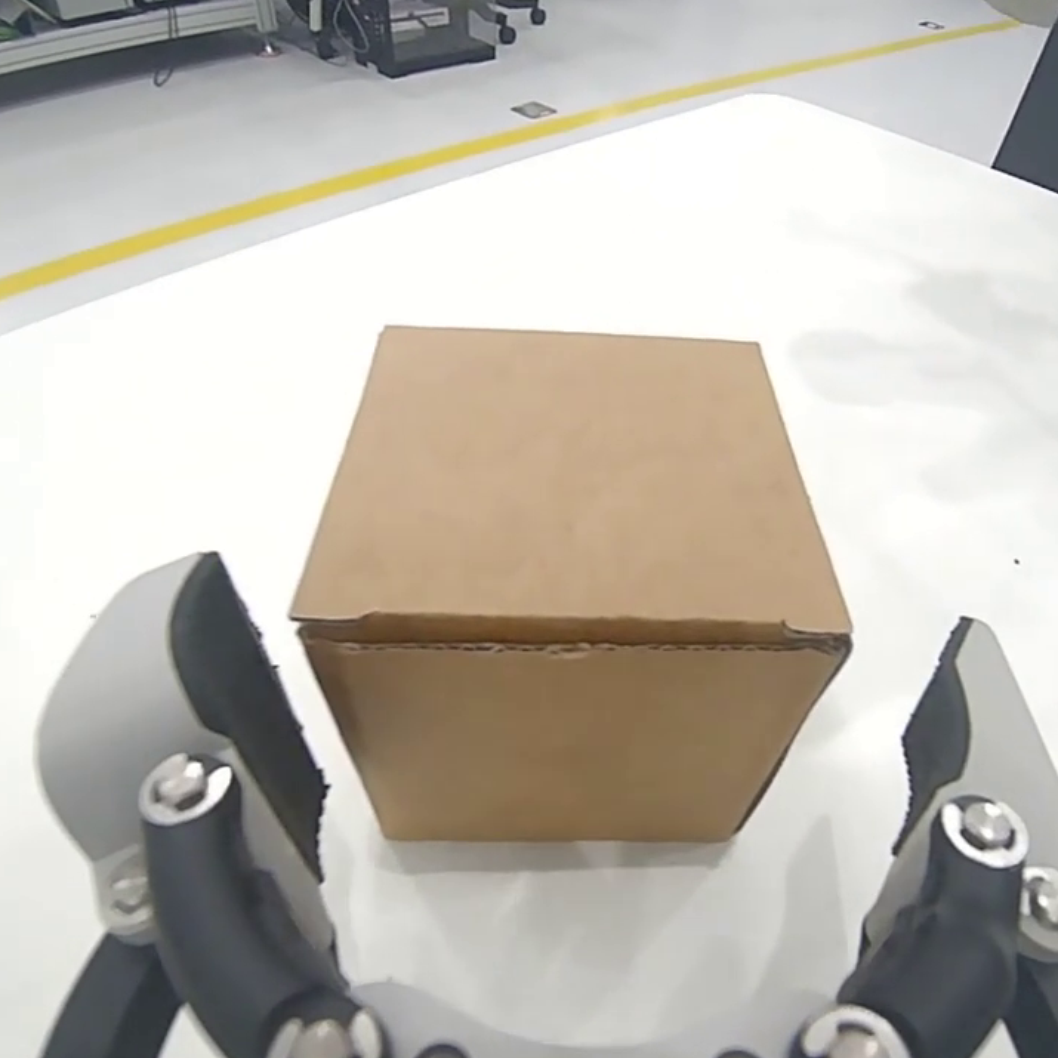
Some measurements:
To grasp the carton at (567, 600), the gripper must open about 0.08 metres.
